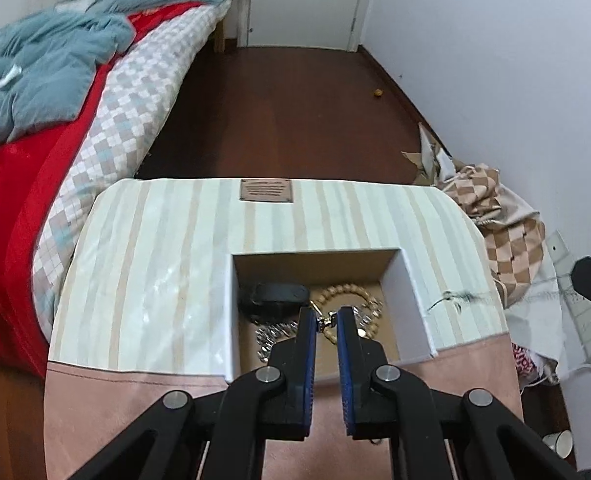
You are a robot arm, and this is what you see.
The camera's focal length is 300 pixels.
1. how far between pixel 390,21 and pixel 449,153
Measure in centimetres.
Somewhere around 107.0 centimetres.
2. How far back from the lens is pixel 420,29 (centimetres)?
Close to 119.8 centimetres.
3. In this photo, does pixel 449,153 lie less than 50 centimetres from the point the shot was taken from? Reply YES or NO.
NO.
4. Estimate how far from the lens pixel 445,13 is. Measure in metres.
Approximately 0.971 metres.
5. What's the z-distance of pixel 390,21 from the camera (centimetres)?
148.4 centimetres from the camera.
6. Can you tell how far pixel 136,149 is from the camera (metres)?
Estimated at 0.496 metres.
